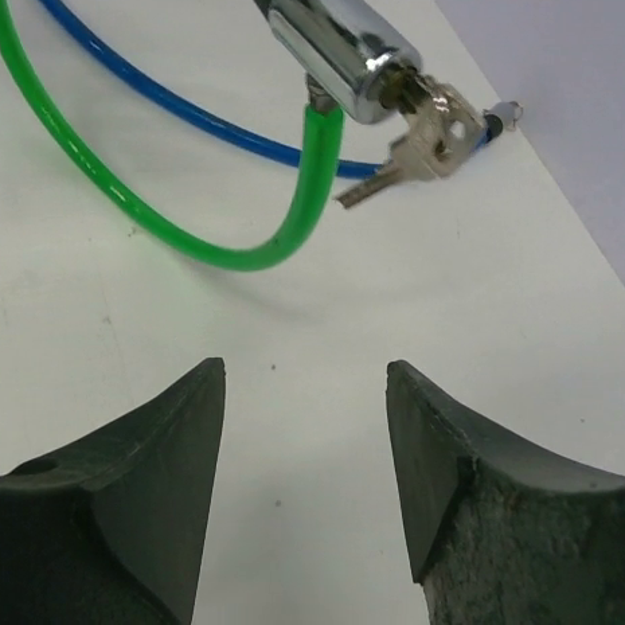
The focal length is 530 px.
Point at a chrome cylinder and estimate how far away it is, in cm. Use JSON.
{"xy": [339, 39], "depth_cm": 12.2}
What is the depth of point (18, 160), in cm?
29.8
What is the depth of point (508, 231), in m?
0.46
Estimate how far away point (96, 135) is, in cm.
32.9
